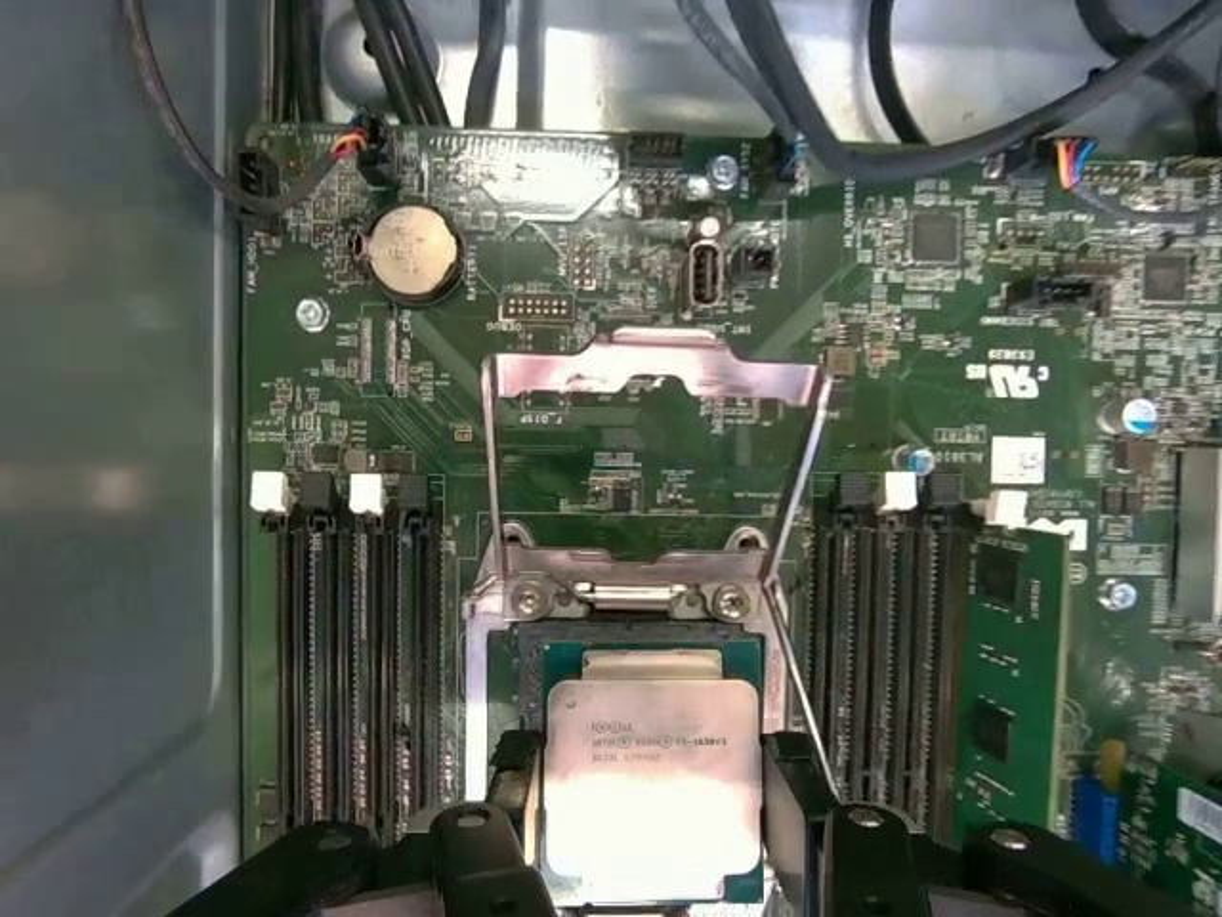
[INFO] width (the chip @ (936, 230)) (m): 0.012
